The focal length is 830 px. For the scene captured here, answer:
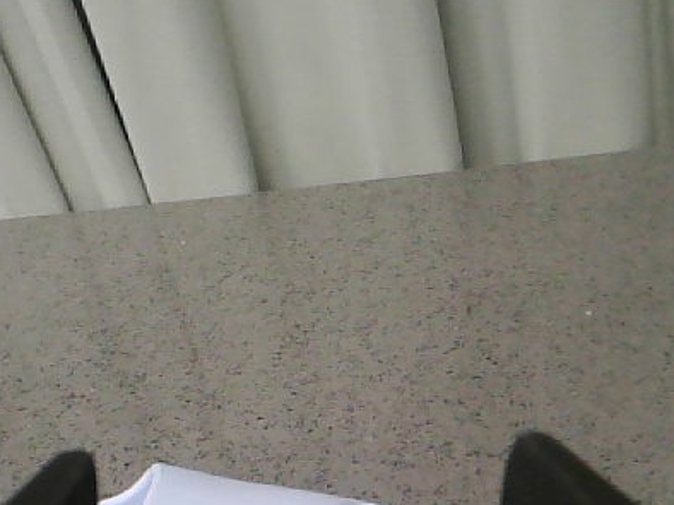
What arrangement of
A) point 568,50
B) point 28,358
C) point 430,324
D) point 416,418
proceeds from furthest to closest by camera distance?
point 568,50 > point 28,358 > point 430,324 > point 416,418

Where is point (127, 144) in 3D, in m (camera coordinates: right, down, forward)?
(-0.174, -0.089, 0.692)

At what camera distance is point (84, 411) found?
47.7cm

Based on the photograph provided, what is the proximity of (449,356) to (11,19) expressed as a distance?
1.434 ft

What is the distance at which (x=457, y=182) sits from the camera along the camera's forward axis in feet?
2.10

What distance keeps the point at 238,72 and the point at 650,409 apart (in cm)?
40.9

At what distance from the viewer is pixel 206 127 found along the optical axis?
2.189ft

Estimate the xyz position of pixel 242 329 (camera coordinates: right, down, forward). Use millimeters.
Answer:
(-60, 48, 522)

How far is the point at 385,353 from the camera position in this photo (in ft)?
1.56

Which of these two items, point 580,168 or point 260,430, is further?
point 580,168

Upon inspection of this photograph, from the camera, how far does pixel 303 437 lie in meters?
0.43

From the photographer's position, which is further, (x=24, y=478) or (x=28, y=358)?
(x=28, y=358)

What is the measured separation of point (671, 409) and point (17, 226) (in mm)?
540

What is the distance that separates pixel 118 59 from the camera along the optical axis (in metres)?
0.64

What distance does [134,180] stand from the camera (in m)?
0.71

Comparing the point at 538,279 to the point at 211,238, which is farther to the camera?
the point at 211,238

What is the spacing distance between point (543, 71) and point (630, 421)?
0.30m

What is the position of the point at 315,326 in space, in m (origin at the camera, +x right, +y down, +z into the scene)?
(-0.013, 0.045, 0.511)

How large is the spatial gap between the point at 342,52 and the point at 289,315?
221 mm

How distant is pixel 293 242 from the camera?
1.987 ft

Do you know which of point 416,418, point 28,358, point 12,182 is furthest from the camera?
point 12,182

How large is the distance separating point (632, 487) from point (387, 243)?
0.838 feet

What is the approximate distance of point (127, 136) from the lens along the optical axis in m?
0.69
